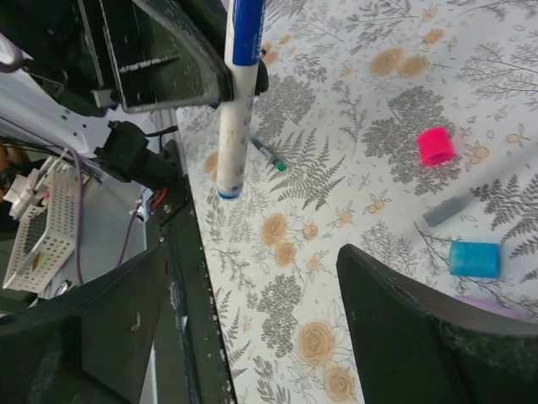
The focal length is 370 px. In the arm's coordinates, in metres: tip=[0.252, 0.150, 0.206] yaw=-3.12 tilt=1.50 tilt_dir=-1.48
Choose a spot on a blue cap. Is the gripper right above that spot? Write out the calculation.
Blue cap: pixel (474, 257)
Going straight down, the gripper lands at: (433, 342)
Gap right in the picture ≈ 0.048 m
Gap up in the picture ≈ 0.050 m
Picture right, in the arm's axes = (cos(yaw), sin(yaw)) = (cos(-3.12), sin(-3.12)) = (-1.000, -0.022)
Picture up, in the arm's axes = (-sin(yaw), cos(yaw)) = (0.022, -1.000)
Move = gap right × picture right + gap up × picture up = 0.048 × (-1.000, -0.022) + 0.050 × (0.022, -1.000) = (-0.047, -0.051) m
Goal = tip + move = (0.252, 0.150) + (-0.047, -0.051) = (0.205, 0.099) m
Distance to move = √((-0.047)² + (-0.051)²) = 0.069 m
Lined up (within 0.02 m)? 0.069 ≥ 0.02, so no
